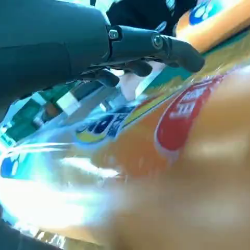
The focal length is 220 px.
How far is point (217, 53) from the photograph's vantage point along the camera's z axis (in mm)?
349

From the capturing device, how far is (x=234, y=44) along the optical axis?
0.33 meters

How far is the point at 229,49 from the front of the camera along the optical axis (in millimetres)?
328

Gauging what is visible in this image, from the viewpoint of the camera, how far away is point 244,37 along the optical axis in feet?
1.05
